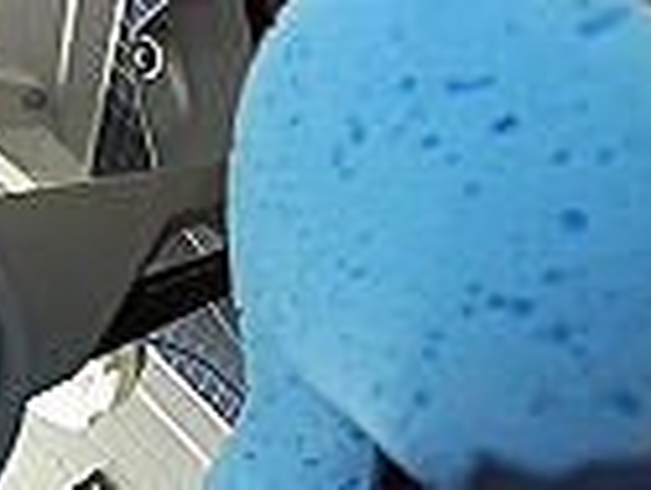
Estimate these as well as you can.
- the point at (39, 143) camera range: 946 mm
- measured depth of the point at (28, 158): 904 mm
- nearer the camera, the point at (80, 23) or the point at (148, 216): the point at (148, 216)
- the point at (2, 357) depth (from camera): 134 mm
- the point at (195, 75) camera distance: 594 mm
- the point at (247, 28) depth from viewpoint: 536 mm
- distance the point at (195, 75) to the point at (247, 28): 101 mm
